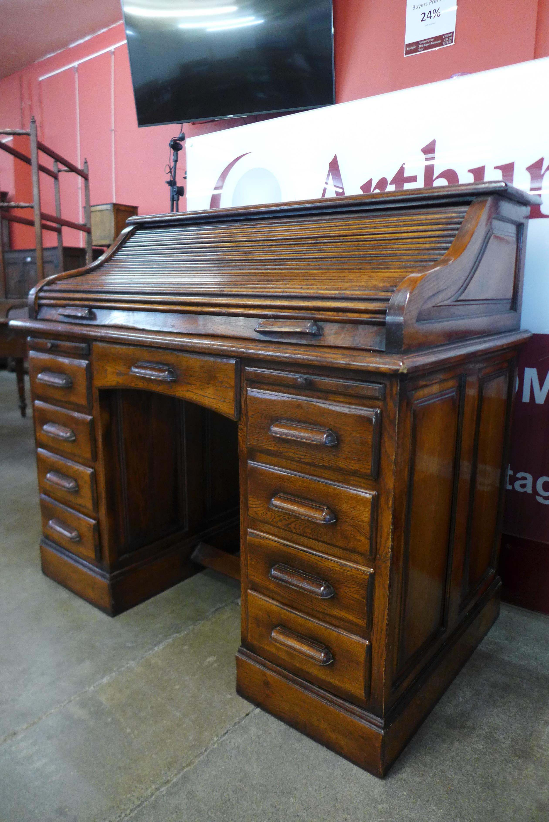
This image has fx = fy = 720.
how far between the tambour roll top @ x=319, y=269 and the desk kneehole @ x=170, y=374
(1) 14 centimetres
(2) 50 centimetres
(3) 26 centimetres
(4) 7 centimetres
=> (2)
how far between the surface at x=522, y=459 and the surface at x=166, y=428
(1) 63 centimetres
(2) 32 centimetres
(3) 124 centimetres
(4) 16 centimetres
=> (3)
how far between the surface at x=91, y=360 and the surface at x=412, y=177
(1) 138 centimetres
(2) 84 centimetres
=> (1)
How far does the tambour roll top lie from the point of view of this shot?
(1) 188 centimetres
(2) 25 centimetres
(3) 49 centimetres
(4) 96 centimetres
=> (1)
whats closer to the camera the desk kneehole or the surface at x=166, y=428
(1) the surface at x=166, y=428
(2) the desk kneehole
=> (2)
